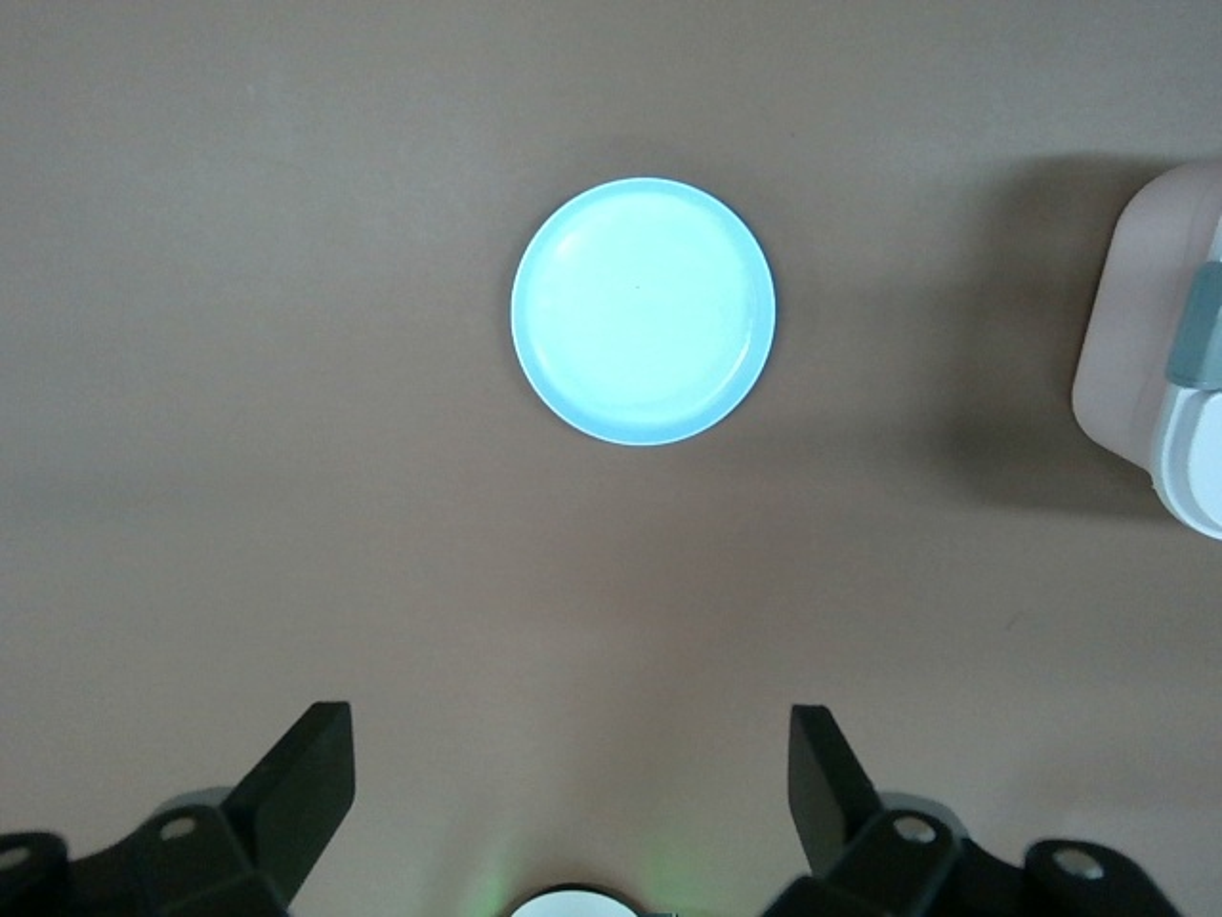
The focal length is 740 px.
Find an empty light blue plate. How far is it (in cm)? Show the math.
Location: (646, 312)
Opposite edges: (643, 178), (643, 446)
Apparent size = 446 - 178 = 268 px
Actual size: about 18.7 cm
Depth = focal length * actual size / apparent size = 740 * 18.7 / 268 = 51.6 cm
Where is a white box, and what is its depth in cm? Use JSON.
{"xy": [1165, 383], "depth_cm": 41.7}
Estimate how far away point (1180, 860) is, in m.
0.67
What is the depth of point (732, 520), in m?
0.58
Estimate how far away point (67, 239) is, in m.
0.53
